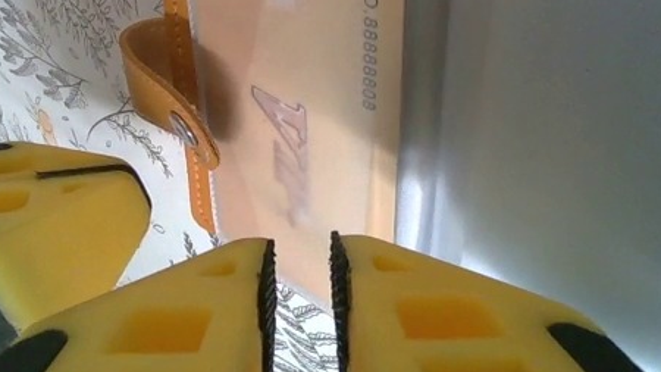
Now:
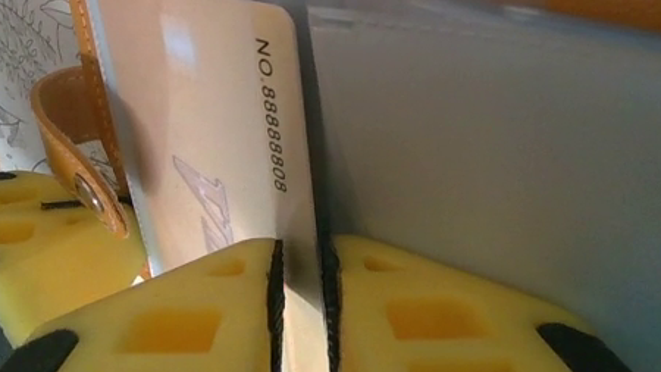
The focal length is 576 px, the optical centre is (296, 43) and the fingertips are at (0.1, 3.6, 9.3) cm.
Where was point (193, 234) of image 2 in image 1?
[260, 159]
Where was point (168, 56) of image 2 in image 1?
out of view
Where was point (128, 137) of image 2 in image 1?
[204, 79]
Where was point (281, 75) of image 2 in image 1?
[386, 7]
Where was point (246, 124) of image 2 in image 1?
[340, 52]
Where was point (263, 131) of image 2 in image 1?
[359, 57]
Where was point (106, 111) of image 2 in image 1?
[186, 57]
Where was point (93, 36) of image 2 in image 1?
out of view
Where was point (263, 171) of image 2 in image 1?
[352, 93]
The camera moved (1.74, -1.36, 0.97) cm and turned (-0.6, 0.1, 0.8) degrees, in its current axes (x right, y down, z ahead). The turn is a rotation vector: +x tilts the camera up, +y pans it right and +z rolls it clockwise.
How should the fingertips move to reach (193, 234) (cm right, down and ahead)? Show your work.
Same point in image 1: (260, 159)
Lens distortion: small
Without the rotation = (260, 159) rotated by (0.6, -0.1, -0.8) degrees = (261, 153)
Disparity in y = 153 - 234 = -81 px
Pixels from centre = 153 - 43 = 110 px
Depth = (focal length · move down - pixels from centre · move ahead) / disparity = (576 · (-1.36) - 110 · 0.97) / (-81) = (-783.36 - 106.7) / (-81) = -890.06 / (-81) = 11.0 cm
Right of the camera = (x - centre x) · depth / focal length = (193 - 296) · 11.0 / 576 = -2.0 cm
Down from the camera = (y - centre y) · depth / focal length = (234 - 43) · 11.0 / 576 = 3.6 cm
Offset = (right, down, depth) - fingertips = (-2.0, 3.6, 11.0) - (0.1, 3.6, 9.3) = (-2.1, 0.0, 1.7) cm
Would the fingertips close on that exact spot? maybe
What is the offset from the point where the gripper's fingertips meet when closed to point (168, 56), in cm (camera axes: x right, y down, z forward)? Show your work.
Same point in image 1: out of view, so can't triangulate
Estimated depth ≈ 10.3 cm
Right of the camera = (x - centre x) · depth / focal length = (168 - 296) · 10.3 / 576 = -2.3 cm
Down from the camera = (y - centre y) · depth / focal length = (56 - 43) · 10.3 / 576 = 0.2 cm
Offset = (right, down, depth) - fingertips = (-2.3, 0.2, 10.3) - (0.1, 3.6, 9.3) = (-2.4, -3.4, 1.0) cm
Would the fingertips close on that exact spot? no
